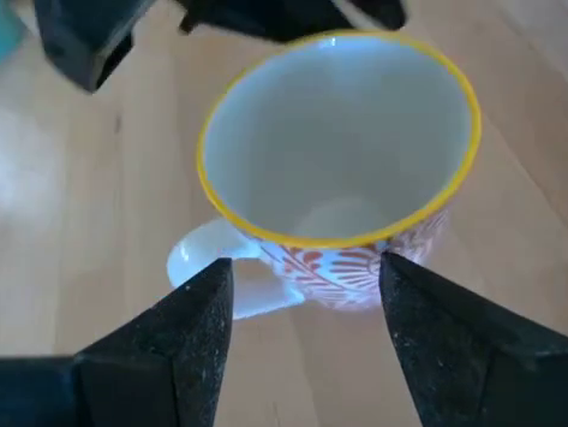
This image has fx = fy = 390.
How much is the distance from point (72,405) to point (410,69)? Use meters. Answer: 0.128
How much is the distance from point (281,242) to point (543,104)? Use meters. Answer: 0.207
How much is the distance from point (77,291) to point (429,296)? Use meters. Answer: 0.225
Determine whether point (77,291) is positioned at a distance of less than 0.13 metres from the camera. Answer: no
